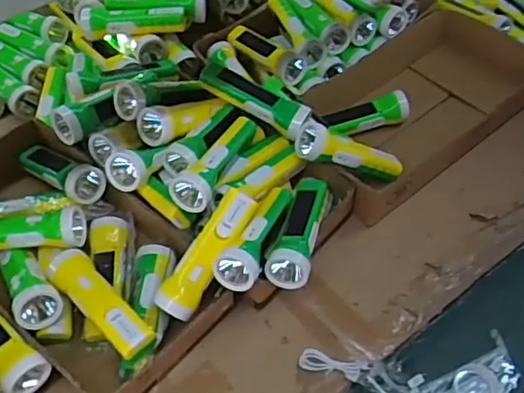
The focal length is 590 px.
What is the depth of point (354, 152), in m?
0.86
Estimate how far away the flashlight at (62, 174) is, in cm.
88.9
